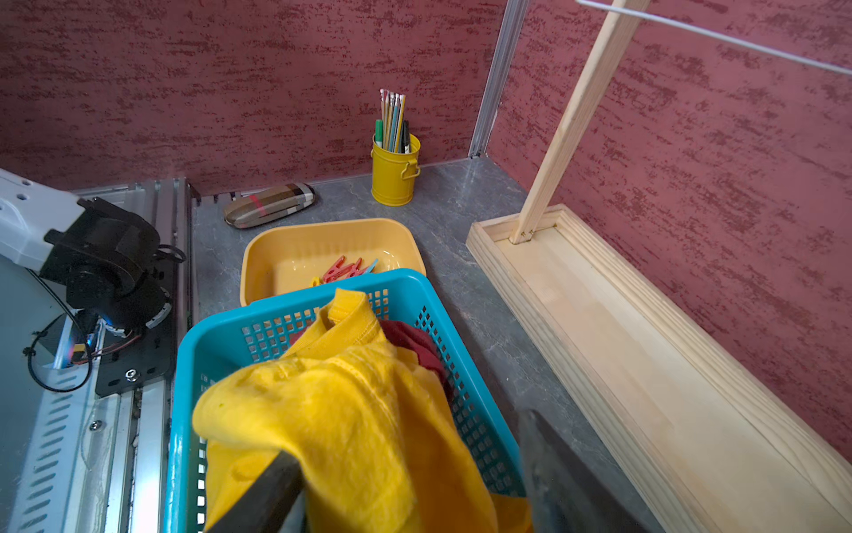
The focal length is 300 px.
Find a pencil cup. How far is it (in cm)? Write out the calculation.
Location: (395, 169)
Endpoints: (373, 171), (420, 170)
Apparent size = √((420 - 373)² + (171 - 170)²) = 47 px
Physical size ≈ 9.6 cm
Distance from the camera = focal length · physical size / apparent size = 300 · 9.6 / 47 = 61.3 cm
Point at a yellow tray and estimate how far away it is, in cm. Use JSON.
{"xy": [291, 254], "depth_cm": 48.6}
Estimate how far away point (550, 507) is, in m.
0.072
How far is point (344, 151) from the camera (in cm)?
72.1
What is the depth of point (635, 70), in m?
0.504
